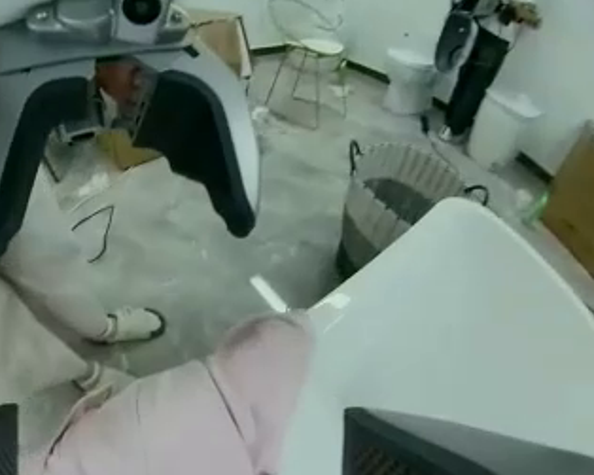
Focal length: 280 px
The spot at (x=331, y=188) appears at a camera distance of 149.6 centimetres.
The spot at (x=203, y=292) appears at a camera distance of 93.7 centimetres.
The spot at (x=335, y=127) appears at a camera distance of 200.4 centimetres.
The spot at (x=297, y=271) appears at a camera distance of 109.5 centimetres.
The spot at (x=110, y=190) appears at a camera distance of 118.2 centimetres.
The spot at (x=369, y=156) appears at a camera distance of 100.2 centimetres.
